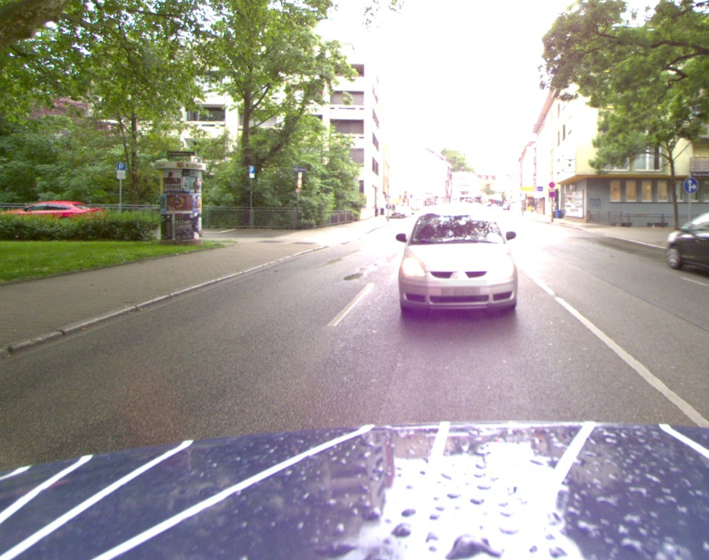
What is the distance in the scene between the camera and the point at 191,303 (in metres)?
8.62

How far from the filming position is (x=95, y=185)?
30271 millimetres

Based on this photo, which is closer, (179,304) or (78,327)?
(78,327)

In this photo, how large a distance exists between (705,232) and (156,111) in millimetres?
22023

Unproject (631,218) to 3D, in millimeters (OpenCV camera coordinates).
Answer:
(22289, -4570, 30255)

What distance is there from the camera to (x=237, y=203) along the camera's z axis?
1051 inches

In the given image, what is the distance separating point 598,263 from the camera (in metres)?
11.0

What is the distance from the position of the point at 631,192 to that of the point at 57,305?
35199 mm

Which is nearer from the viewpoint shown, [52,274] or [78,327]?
[78,327]

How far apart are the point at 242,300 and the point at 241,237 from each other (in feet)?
44.2

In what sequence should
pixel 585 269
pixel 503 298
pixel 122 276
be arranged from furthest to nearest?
1. pixel 122 276
2. pixel 585 269
3. pixel 503 298

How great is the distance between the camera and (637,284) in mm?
7998

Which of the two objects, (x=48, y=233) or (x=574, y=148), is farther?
(x=574, y=148)

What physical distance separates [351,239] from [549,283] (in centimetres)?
1423

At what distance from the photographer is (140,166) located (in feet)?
95.9

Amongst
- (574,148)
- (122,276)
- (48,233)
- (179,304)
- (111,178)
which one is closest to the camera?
(179,304)

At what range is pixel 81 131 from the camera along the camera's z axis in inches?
1197

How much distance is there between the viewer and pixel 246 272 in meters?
11.6

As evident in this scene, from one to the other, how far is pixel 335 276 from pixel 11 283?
19.1 ft

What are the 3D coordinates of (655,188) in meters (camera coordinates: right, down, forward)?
(24.13, -7.01, 29.55)

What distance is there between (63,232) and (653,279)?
2043 cm

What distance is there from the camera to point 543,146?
197 ft

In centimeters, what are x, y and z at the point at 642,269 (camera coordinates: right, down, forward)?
(737, -16, 976)
